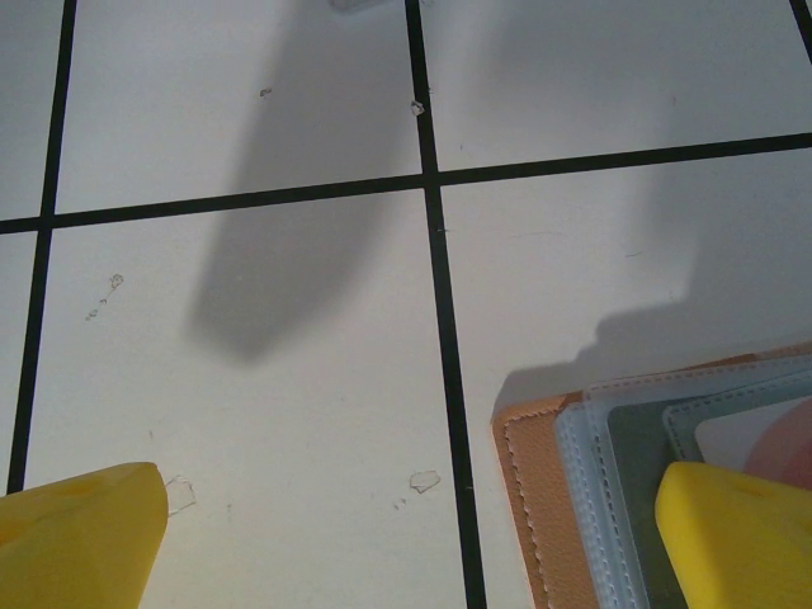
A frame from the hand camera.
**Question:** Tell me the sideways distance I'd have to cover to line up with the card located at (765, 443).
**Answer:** Measured sideways from the fingers, the position of the card located at (765, 443) is 6.6 centimeters to the right.

